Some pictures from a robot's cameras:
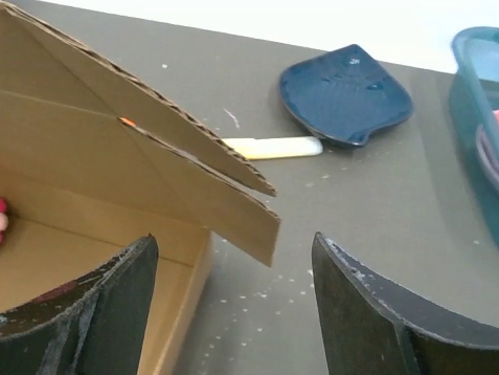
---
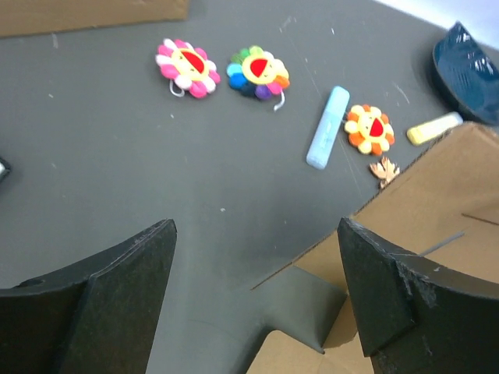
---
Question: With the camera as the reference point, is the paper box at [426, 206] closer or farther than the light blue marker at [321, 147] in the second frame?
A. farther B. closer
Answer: B. closer

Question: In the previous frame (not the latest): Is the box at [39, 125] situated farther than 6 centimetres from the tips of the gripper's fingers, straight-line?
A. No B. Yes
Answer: B. Yes

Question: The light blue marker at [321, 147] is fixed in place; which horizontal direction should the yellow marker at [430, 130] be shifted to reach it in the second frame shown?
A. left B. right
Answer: A. left

